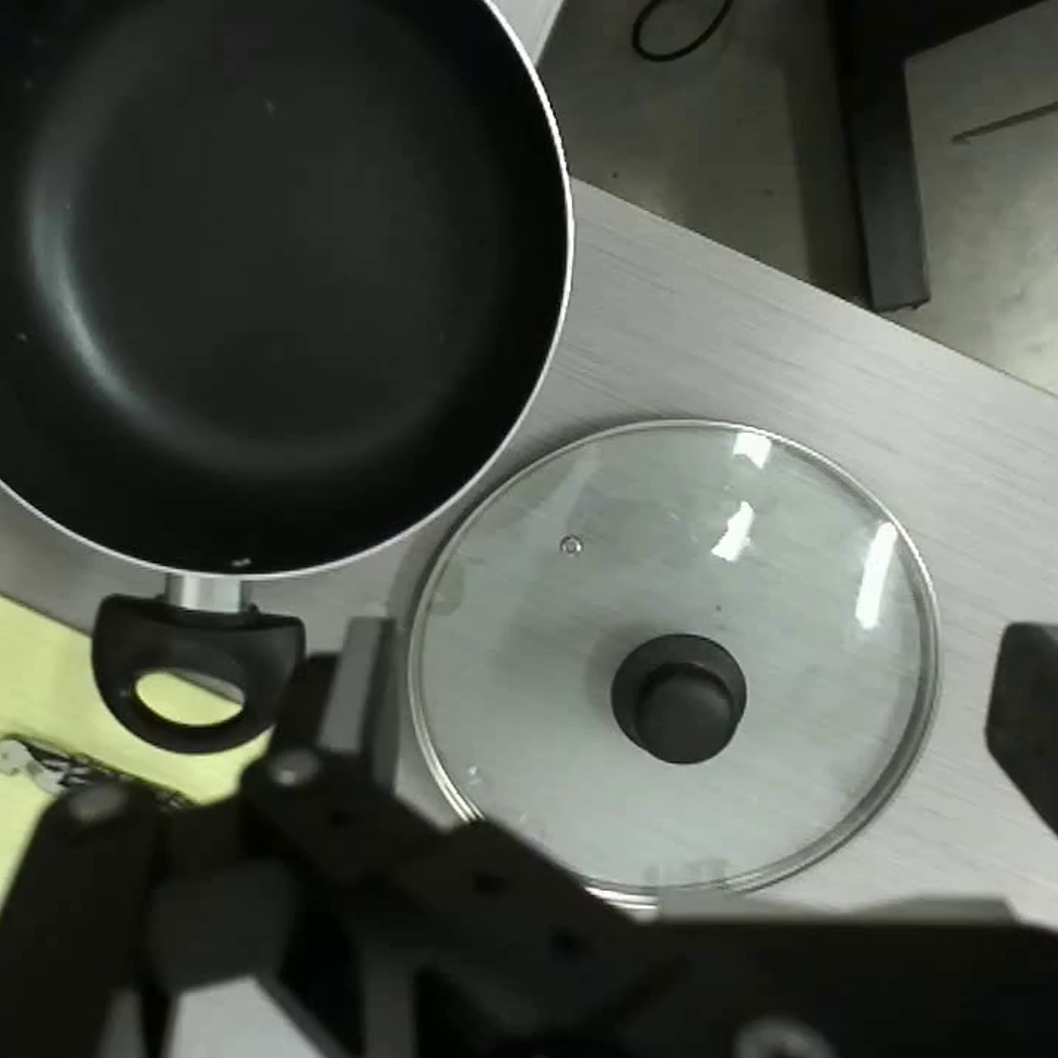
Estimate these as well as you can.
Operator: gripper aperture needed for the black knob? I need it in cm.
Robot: 5.7
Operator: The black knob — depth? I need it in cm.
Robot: 46.0
